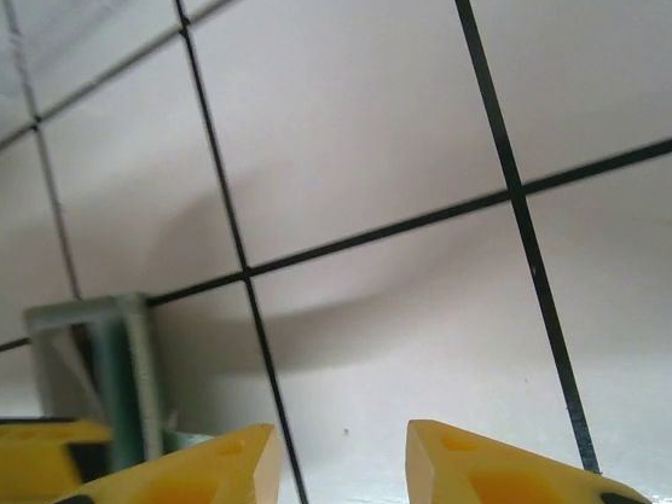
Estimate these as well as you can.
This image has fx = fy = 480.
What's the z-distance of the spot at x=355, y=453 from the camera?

Maybe 6.5 in.

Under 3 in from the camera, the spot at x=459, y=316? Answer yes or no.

No

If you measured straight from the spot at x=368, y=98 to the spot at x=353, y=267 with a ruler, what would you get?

About 2.2 in.

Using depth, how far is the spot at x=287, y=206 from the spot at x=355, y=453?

Best guess: 3.6 in.

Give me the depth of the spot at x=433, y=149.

Depth: 5.8 in.

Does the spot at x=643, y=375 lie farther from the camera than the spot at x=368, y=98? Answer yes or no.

No

